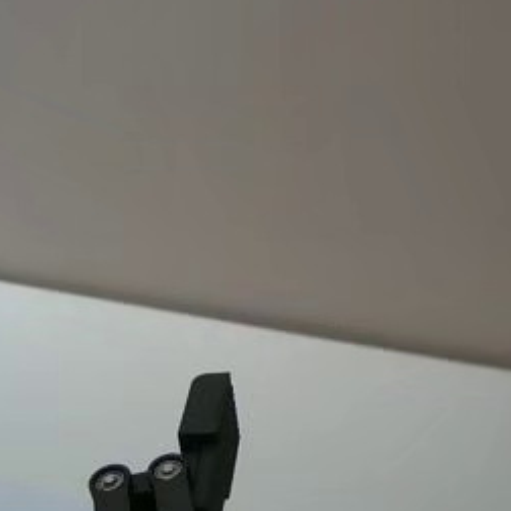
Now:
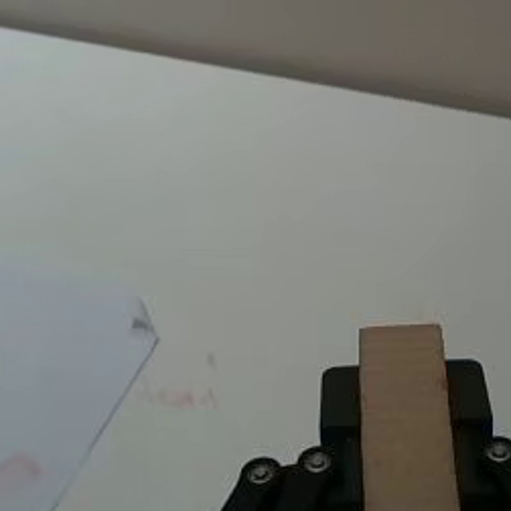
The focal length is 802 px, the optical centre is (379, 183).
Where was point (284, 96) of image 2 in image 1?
[334, 358]
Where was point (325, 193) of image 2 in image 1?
[377, 440]
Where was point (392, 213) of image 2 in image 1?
[433, 455]
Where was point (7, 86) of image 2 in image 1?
[102, 355]
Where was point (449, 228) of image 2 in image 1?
[480, 465]
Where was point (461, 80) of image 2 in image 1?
[475, 341]
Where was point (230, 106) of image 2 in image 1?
[290, 368]
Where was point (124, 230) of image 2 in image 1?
hidden
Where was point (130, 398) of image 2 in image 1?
out of view
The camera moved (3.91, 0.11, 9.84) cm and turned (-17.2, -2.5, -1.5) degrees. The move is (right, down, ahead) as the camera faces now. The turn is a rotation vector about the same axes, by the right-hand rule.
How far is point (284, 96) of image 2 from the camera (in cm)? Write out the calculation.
In image 1: (334, 358)
Lens distortion: small
Without the rotation = (334, 358) rotated by (17.2, 2.5, 1.5) degrees = (368, 114)
Disparity in x = 368 - 284 = 84 px
Pixels from centre = 368 - 379 = -11 px
Depth = (focal length * move right - pixels from centre * move ahead) / disparity = (802 * 3.91 - (-11) * 9.84) / 84 = (3135.82 - (-108.24)) / 84 = 3244.06 / 84 = 38.6 cm
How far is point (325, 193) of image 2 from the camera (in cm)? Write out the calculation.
In image 1: (377, 440)
Lens distortion: small
Without the rotation = (377, 440) rotated by (17.2, 2.5, 1.5) degrees = (408, 191)
Disparity in x = 408 - 325 = 83 px
Pixels from centre = 408 - 379 = 29 px
Depth = (focal length * move right - pixels from centre * move ahead) / disparity = (802 * 3.91 - 29 * 9.84) / 83 = (3135.82 - 285.36) / 83 = 2850.46 / 83 = 34.3 cm
